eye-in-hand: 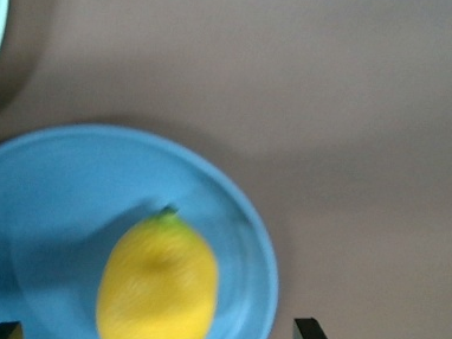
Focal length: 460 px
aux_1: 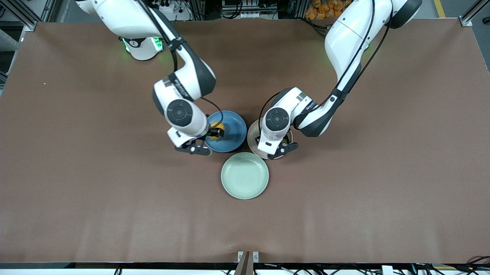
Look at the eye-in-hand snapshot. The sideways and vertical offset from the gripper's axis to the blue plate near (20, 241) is 8.6 centimetres to the left and 0.1 centimetres up.
